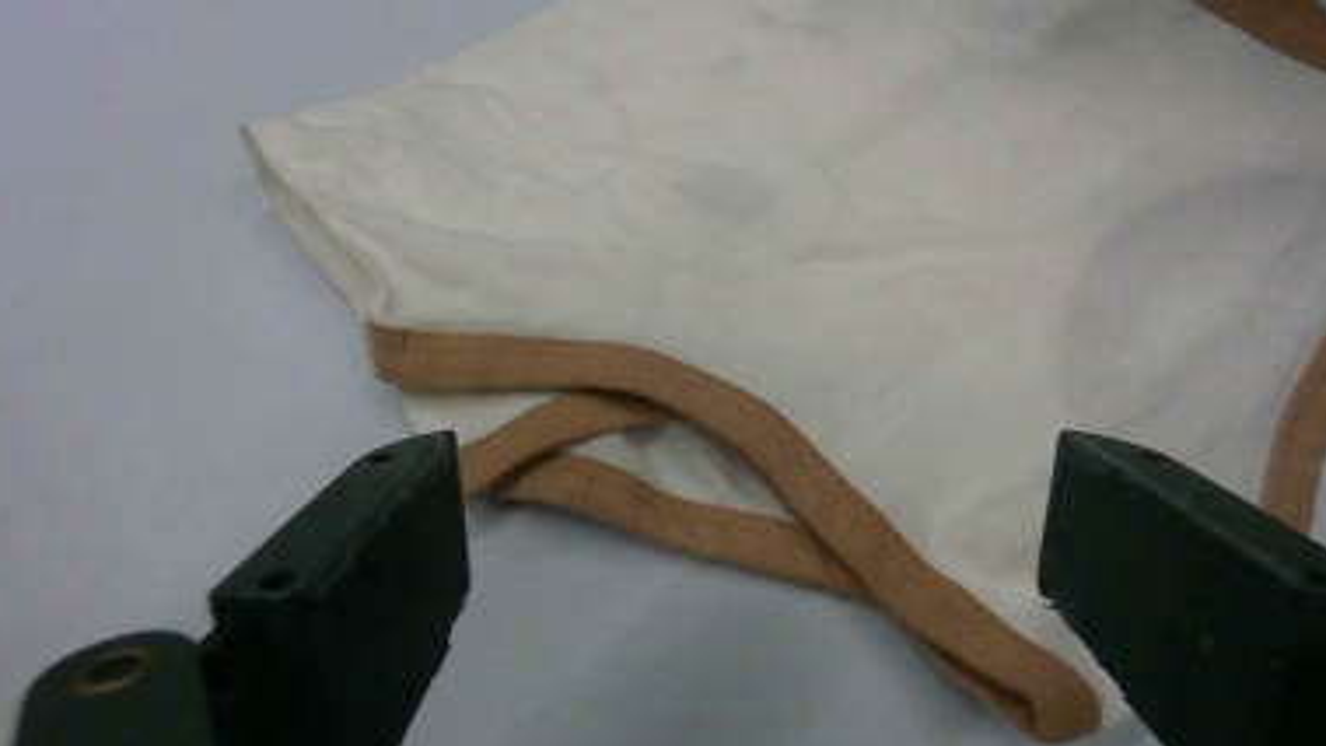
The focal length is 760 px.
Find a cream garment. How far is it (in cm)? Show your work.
Pixel: (785, 250)
Edges: (426, 71), (1318, 459)
Size in pixels = √((1318 − 426)² + (459 − 71)²) = 973 px
Physical size ≈ 23.9 cm
Distance = focal length × physical size / size in pixels = 760 × 23.9 / 973 = 18.7 cm
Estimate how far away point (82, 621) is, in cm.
14.3
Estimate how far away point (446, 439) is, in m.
0.093
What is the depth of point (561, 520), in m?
0.151
